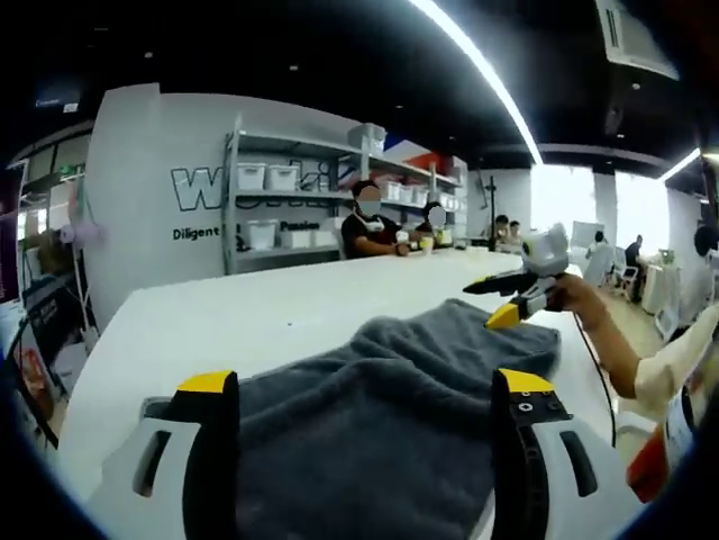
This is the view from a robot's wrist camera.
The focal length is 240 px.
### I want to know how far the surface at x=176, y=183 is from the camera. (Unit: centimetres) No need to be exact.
178

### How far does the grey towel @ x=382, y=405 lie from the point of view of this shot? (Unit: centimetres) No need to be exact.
25

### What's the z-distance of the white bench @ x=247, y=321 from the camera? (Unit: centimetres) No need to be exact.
48

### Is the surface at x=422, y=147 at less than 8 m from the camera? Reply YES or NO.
YES.

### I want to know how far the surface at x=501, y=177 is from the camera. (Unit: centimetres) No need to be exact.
539

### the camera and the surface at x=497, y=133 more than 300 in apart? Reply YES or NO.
NO.

